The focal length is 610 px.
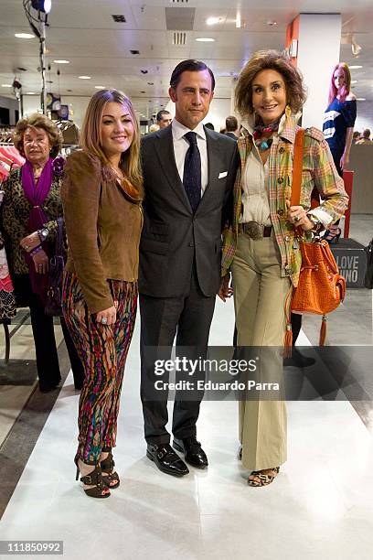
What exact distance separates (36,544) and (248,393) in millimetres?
992

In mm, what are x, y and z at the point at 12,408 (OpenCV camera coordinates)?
(-935, 690, 3293)

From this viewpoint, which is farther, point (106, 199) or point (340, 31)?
point (340, 31)

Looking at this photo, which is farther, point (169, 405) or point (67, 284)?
point (169, 405)

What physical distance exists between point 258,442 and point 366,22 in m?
7.08

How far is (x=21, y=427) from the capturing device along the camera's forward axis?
3.07 meters

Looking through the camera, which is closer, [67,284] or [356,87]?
[67,284]

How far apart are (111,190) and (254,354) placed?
911 mm

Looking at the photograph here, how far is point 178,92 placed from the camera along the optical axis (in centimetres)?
236

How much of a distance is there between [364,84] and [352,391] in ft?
45.8

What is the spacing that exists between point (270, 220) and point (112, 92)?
0.77 m

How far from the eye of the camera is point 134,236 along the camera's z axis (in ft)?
7.43

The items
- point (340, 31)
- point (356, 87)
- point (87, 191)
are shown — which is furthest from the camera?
point (356, 87)

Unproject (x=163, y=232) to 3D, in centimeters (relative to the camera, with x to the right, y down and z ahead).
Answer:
(-9, -18, 239)

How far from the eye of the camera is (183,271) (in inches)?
96.1

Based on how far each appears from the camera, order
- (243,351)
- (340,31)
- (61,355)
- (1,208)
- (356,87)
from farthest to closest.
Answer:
(356,87)
(340,31)
(61,355)
(1,208)
(243,351)

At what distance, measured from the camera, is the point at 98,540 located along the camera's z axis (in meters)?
2.16

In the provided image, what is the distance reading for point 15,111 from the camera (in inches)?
864

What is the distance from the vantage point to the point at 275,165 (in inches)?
92.5

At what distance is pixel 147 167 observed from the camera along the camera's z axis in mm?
2375

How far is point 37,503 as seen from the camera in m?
2.38

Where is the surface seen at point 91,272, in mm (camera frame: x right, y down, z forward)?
(-329, -27, 2135)

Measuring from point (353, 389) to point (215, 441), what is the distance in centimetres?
106
